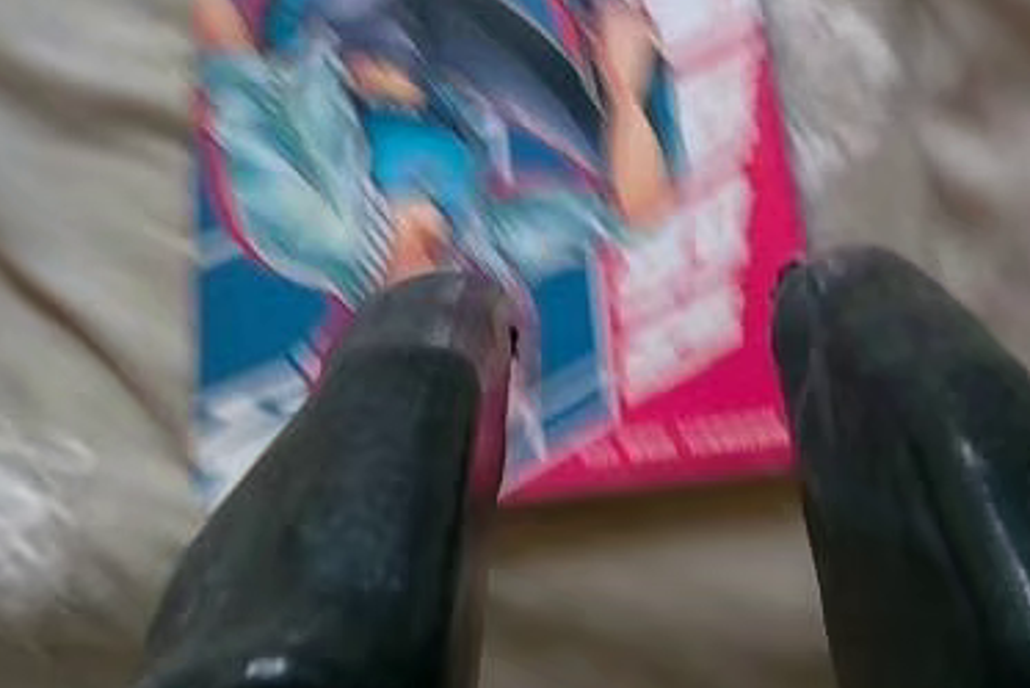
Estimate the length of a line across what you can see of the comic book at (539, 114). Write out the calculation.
Real span ~ 14.9 cm
Endpoints: (197, 114), (777, 114)
Span in pixels = 777 - 197 = 580 px
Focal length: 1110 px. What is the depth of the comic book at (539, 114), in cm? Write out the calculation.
Depth = focal length * real span / span in pixels = 1110 * 14.9 / 580 = 28.5 cm
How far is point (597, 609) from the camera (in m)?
0.264
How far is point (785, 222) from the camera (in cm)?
27.7
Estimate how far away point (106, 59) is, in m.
0.307
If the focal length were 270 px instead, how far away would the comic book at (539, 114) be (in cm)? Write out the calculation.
Depth = focal length * real span / span in pixels = 270 * 14.9 / 580 = 6.9 cm
